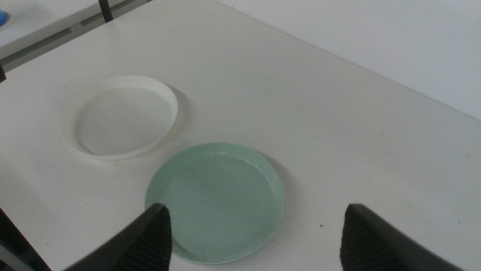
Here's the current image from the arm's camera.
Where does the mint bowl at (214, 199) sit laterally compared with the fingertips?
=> Roughly 0.041 m left for the mint bowl.
